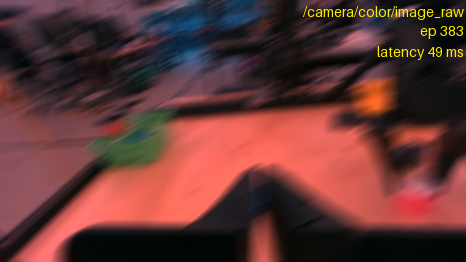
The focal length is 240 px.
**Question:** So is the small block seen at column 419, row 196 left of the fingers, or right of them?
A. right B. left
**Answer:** A. right

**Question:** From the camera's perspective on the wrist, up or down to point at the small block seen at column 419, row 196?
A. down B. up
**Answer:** A. down

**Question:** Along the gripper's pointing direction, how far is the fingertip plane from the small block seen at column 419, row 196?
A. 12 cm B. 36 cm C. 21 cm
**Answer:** A. 12 cm

